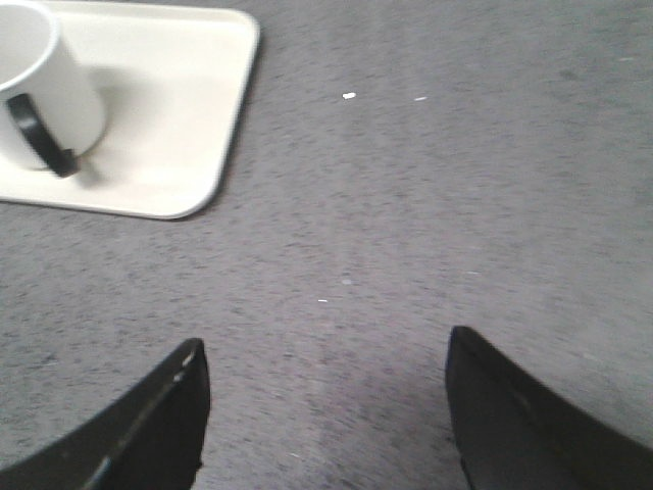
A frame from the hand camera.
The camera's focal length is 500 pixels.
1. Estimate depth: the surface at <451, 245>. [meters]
0.341
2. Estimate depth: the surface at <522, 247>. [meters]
0.337
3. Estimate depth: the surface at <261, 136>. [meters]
0.396
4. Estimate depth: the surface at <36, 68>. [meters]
0.319
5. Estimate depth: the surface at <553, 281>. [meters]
0.324
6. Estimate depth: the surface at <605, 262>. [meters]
0.328
